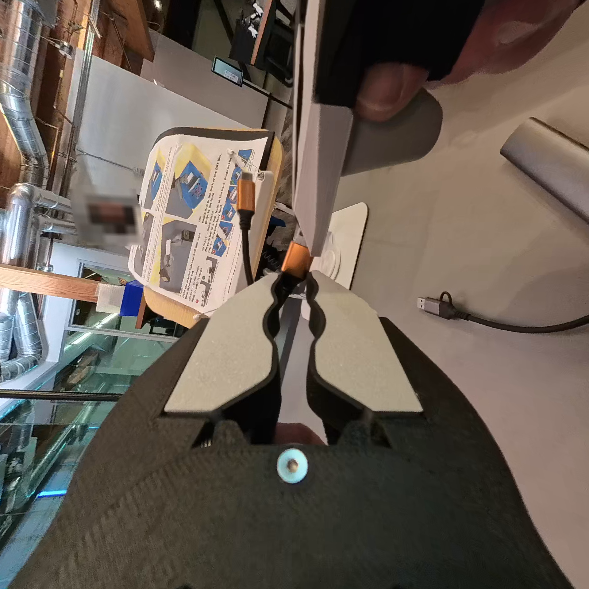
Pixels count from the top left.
1. What's the 3D distance the spot at pixel column 2, row 482 to the spot at pixel column 195, row 471? Use feet. Answer in JSON.
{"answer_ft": 19.0}
2. How far does the spot at pixel column 7, row 264 lie from the point of view of this shot? Use feet. Answer in JSON.
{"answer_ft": 7.3}
3. Quick one: how much further out is the spot at pixel column 389, row 161 than the spot at pixel column 195, row 471? Use feet. Answer in JSON.
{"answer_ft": 0.2}
4. I need to know which is nearer the camera, the spot at pixel column 6, row 364 or the spot at pixel column 58, row 448. Answer in JSON.
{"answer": "spot at pixel column 6, row 364"}
5. How far does the spot at pixel column 2, row 482 lie from the point of view of this shot? Use feet. Answer in JSON.
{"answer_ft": 11.1}
6. How far is the spot at pixel column 6, row 364 located from the spot at pixel column 7, row 264? Use feet. Answer in JSON.
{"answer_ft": 3.8}
